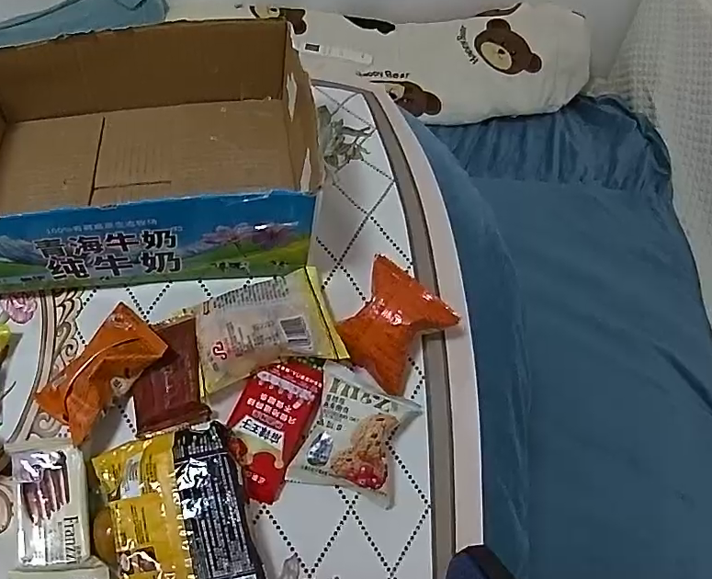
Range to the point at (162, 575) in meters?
0.339 metres
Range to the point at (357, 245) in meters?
0.517 metres
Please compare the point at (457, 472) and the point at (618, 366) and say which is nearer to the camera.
the point at (457, 472)
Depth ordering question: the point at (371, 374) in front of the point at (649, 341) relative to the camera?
yep
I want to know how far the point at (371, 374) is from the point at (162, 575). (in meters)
0.225 metres
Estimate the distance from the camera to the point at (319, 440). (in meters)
0.417 metres
